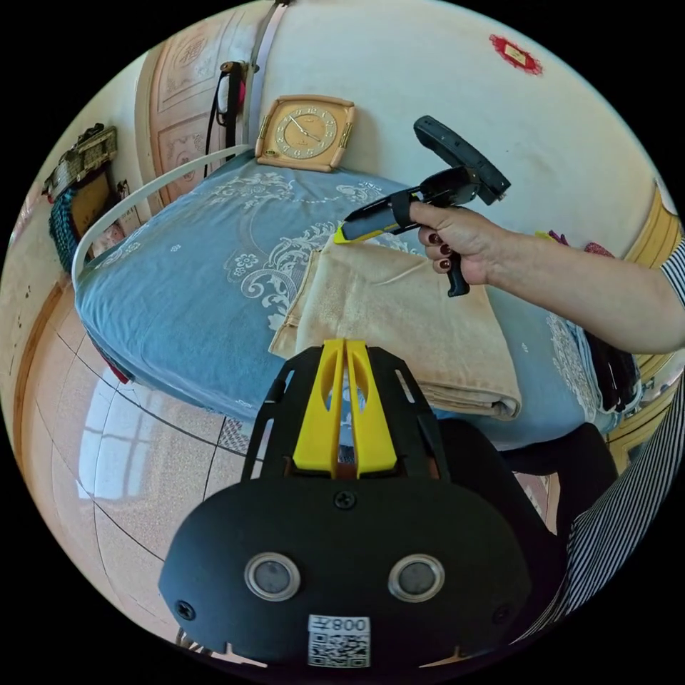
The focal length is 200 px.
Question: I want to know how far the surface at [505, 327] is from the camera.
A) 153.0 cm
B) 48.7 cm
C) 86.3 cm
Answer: B) 48.7 cm

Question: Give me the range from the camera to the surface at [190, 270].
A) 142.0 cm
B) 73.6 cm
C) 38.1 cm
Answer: C) 38.1 cm

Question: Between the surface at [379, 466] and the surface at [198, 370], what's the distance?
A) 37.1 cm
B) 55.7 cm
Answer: A) 37.1 cm

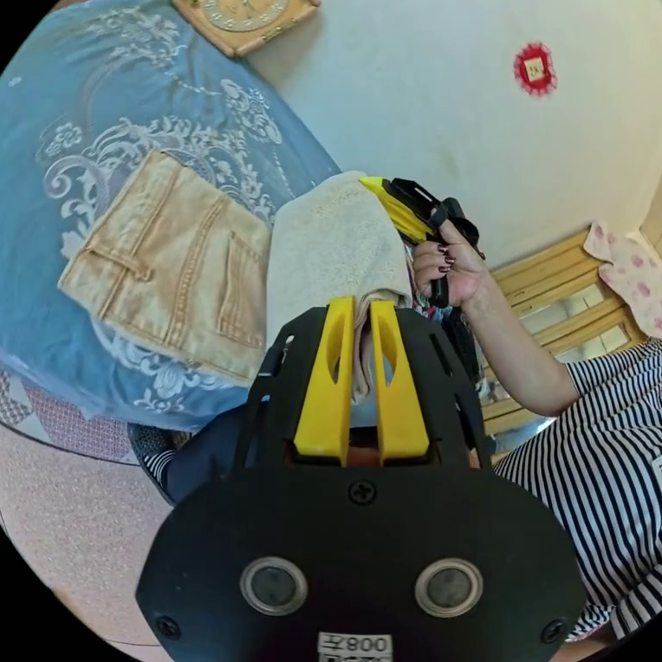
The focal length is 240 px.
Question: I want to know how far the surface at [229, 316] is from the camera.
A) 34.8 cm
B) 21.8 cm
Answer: A) 34.8 cm

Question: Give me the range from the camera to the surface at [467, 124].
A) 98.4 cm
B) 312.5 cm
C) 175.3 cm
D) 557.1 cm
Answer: A) 98.4 cm

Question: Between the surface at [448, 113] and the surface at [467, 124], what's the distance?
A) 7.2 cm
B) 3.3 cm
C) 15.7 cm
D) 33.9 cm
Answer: C) 15.7 cm

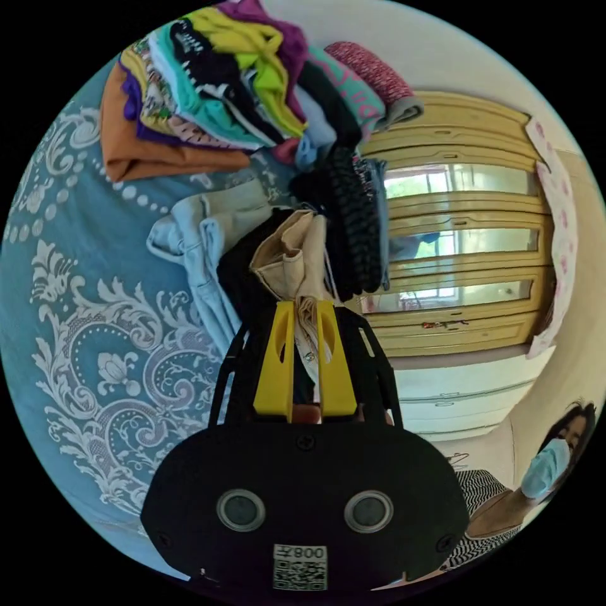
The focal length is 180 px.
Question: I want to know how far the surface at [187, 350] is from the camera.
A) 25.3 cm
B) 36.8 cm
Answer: A) 25.3 cm

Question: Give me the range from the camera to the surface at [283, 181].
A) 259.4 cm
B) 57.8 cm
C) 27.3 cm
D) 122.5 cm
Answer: B) 57.8 cm

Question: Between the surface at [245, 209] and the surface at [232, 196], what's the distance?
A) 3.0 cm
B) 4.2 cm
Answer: B) 4.2 cm

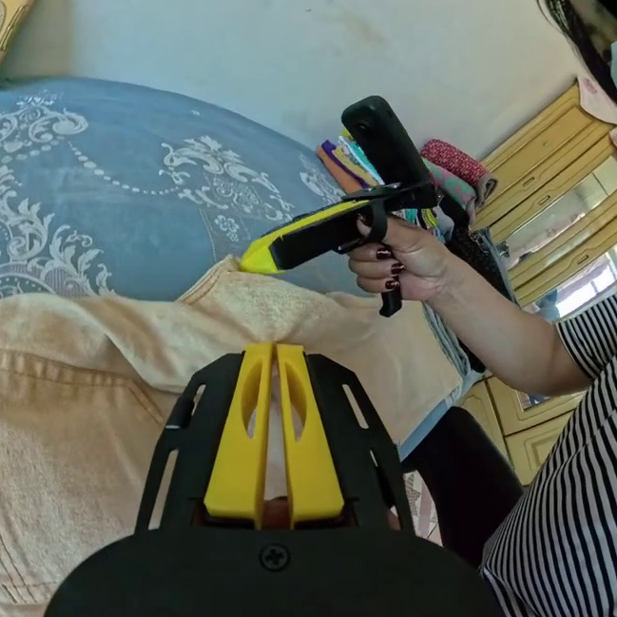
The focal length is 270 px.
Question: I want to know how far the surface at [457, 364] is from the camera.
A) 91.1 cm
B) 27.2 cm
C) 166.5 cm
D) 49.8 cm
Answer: A) 91.1 cm

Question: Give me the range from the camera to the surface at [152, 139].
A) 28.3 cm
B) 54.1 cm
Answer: B) 54.1 cm

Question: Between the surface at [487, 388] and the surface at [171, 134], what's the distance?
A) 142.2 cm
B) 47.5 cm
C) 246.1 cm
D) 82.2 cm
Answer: C) 246.1 cm

